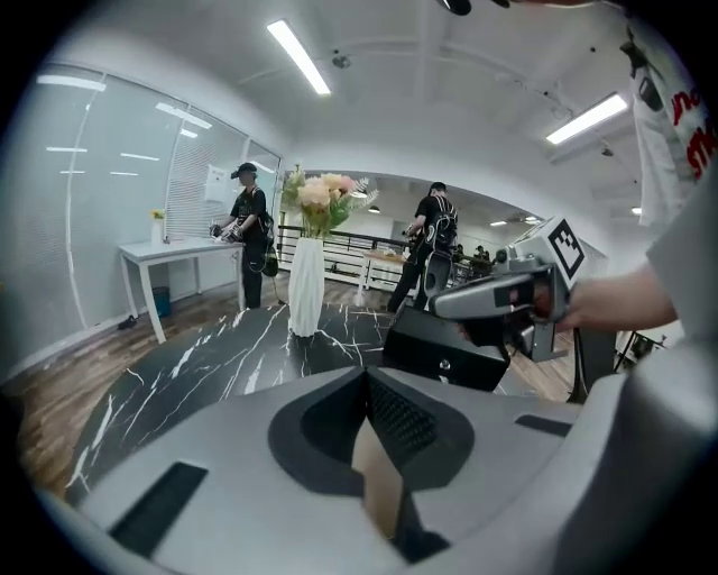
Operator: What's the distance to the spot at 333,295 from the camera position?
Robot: 271.2 centimetres.
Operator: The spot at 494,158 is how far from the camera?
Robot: 213.6 centimetres.
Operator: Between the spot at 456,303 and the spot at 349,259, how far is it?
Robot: 343.8 centimetres.
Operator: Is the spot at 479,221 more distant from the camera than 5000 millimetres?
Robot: No.
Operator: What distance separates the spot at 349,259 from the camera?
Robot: 352.3 centimetres.
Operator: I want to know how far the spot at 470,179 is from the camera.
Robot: 235.5 centimetres.
